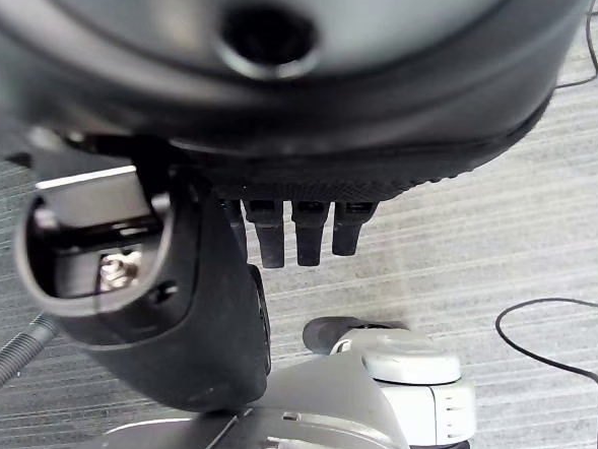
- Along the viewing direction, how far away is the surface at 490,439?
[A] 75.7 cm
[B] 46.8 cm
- [B]
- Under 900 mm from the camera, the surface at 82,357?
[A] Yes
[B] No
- [A]
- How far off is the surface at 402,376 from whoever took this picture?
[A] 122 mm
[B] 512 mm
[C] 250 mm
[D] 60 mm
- [C]
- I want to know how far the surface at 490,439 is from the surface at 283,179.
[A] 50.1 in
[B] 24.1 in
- [B]
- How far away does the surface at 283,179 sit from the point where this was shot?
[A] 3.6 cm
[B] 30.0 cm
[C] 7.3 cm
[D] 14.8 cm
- [C]
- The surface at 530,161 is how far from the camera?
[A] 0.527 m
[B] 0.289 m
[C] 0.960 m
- [A]
